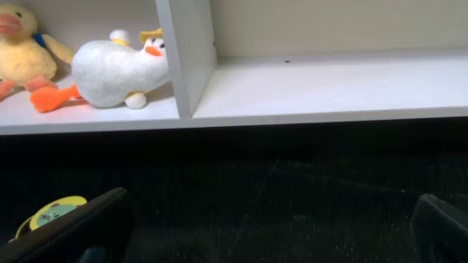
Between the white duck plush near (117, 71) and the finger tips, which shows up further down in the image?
The finger tips
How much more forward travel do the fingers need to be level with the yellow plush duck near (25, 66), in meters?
0.281 m
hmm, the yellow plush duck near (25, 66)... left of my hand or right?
Left
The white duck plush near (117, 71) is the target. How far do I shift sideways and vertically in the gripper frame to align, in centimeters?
Left 17.2 cm, then down 4.4 cm
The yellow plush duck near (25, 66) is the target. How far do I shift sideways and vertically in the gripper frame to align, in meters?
Left 0.329 m, then down 0.062 m
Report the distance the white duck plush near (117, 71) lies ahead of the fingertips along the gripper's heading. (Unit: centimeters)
22.0 cm
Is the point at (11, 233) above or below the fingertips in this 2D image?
Below
